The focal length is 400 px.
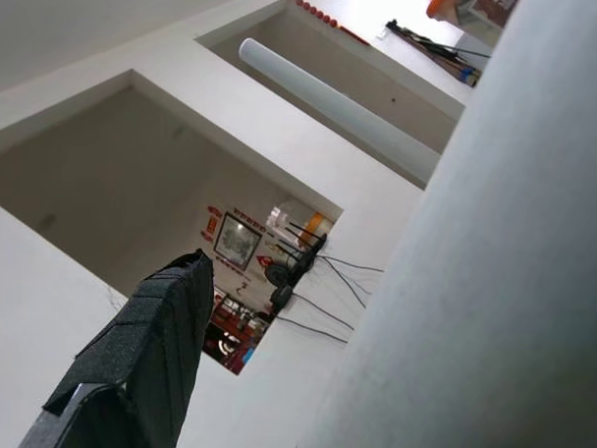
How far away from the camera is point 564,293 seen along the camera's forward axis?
62mm

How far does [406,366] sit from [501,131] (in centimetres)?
4.9

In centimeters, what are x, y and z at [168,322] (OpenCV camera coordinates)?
(-2.5, 1.9, 7.6)

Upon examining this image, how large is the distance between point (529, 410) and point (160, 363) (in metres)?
0.06

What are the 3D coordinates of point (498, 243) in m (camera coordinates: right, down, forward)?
(0.035, 0.003, 0.070)

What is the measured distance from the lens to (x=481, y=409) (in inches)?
2.80

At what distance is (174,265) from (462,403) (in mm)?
68

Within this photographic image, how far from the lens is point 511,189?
0.07 meters

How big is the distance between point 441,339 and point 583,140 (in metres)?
0.04

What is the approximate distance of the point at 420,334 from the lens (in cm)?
8.0

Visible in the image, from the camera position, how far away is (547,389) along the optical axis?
0.216ft

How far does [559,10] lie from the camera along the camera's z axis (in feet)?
0.23

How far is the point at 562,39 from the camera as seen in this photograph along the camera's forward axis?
0.07m

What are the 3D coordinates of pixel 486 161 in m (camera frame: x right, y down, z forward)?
(0.035, -0.012, 0.075)

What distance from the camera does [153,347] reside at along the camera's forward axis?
0.07 meters

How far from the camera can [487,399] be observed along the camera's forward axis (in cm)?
7.0

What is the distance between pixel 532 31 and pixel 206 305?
0.292 ft
